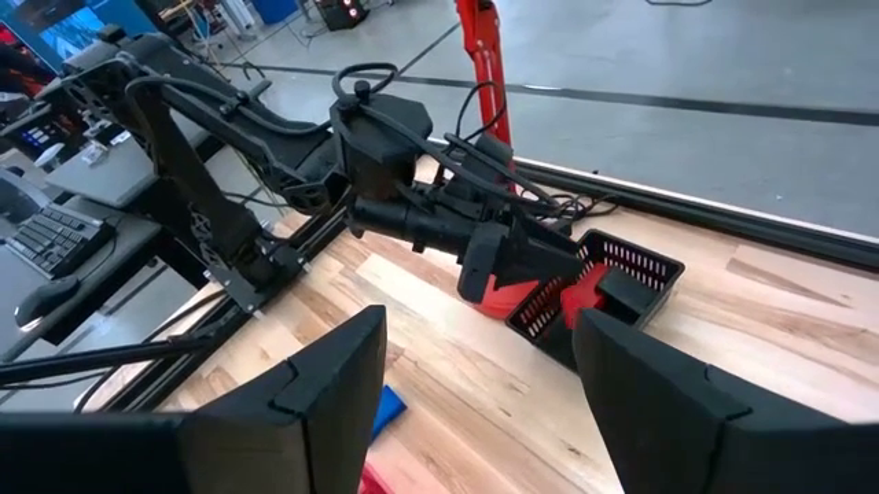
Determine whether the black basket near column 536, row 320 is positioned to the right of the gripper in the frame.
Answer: yes
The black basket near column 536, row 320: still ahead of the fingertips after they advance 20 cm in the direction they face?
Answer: yes
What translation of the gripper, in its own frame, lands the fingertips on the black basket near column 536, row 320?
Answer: right by 9.4 cm, down by 19.1 cm, forward by 33.8 cm
